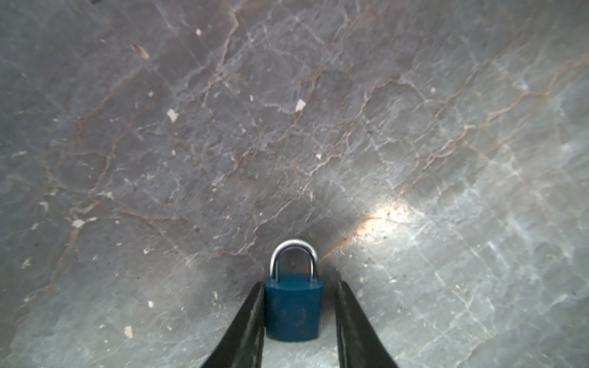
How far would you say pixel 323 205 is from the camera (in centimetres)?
9.1

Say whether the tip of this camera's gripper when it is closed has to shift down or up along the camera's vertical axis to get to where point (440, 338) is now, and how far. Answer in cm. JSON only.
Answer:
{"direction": "down", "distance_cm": 2.3}

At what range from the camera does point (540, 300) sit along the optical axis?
0.321 ft

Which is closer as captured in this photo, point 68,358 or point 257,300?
point 257,300

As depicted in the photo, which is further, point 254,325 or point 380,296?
point 380,296

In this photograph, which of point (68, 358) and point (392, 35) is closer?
point (392, 35)

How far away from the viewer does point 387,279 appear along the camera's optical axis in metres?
0.096

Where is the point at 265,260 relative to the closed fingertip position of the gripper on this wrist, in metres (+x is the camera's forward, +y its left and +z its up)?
(0.001, 0.015, 0.015)

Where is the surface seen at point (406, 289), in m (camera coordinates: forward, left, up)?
(0.097, -0.051, -0.049)

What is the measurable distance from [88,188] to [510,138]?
182 millimetres

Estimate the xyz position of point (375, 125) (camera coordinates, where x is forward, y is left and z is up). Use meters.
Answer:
(0.085, -0.032, 0.020)

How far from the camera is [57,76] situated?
0.083 metres

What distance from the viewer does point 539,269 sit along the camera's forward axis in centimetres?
9.5

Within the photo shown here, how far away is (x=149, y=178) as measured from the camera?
89 mm

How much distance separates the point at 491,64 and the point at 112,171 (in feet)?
0.533

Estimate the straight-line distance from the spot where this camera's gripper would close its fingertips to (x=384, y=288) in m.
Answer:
0.042

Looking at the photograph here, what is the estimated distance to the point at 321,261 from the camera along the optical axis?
9.5 centimetres

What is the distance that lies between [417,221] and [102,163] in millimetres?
139

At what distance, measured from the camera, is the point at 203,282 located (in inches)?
3.81

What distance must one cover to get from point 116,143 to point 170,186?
0.090ft

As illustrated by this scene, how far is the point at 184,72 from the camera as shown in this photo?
0.082m

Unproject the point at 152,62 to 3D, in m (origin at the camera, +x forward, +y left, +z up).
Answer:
(0.082, 0.058, 0.043)

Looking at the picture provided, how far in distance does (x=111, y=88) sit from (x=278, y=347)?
0.433 ft

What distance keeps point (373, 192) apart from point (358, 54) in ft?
0.173

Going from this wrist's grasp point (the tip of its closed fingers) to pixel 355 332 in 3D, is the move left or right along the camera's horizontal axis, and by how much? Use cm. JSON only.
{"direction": "right", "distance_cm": 1.9}
